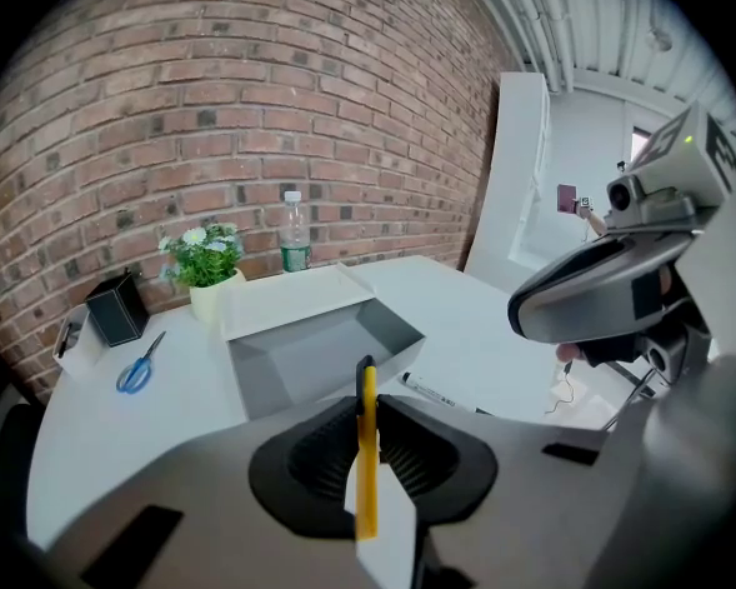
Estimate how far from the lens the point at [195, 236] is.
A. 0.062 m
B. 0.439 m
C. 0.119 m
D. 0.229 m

D

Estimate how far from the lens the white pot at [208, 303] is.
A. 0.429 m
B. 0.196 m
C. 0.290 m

C

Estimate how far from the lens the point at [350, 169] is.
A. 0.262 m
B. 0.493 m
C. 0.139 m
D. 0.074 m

B

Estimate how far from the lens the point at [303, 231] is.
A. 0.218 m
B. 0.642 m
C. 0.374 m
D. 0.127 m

C

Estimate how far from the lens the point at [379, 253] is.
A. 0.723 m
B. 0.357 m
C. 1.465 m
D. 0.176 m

A

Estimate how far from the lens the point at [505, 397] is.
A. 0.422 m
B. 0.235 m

B

